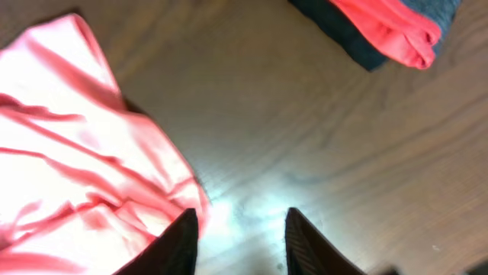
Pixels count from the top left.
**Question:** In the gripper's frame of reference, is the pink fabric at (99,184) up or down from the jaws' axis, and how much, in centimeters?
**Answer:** down by 8.6

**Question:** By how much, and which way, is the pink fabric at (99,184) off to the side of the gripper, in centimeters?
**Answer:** left by 15.5

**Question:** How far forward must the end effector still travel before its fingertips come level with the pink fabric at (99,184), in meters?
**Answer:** 0.147

